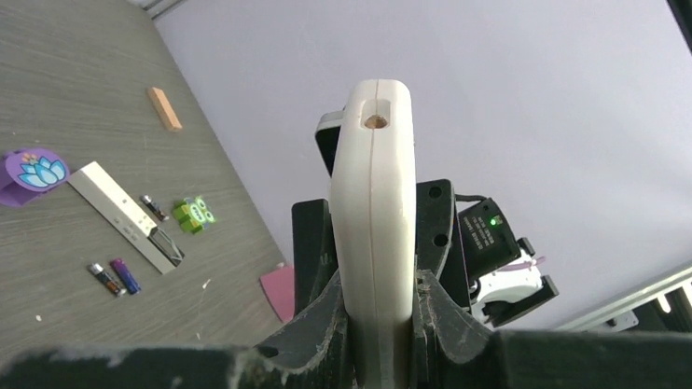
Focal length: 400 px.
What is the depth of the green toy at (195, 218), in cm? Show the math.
Real size ≈ 5.2 cm
Edge pixels: (183, 199), (202, 229)
Size in pixels = √((202 - 183)² + (229 - 199)²) = 36 px
Depth = focal length · real size / size in pixels = 400 · 5.2 / 36 = 57.8 cm
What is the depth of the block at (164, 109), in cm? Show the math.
Real size ≈ 8.4 cm
Edge pixels: (153, 86), (175, 131)
Size in pixels = √((175 - 153)² + (131 - 86)²) = 50 px
Depth = focal length · real size / size in pixels = 400 · 8.4 / 50 = 67.2 cm
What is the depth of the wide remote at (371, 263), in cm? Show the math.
Real size ≈ 1.6 cm
Edge pixels: (339, 263), (414, 263)
Size in pixels = 414 - 339 = 75 px
Depth = focal length · real size / size in pixels = 400 · 1.6 / 75 = 8.5 cm
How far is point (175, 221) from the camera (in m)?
0.583
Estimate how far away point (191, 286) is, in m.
0.549
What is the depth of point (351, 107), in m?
0.097
